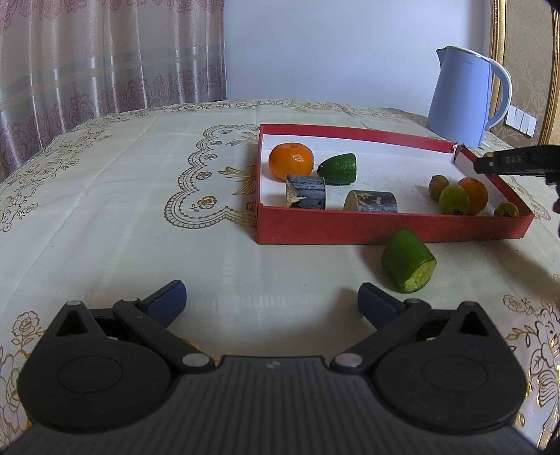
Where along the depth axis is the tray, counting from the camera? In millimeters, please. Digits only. 177
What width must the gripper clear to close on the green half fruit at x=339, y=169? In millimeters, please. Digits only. 39
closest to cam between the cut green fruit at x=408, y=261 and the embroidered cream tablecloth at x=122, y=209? cut green fruit
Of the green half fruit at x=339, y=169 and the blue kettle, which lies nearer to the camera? green half fruit
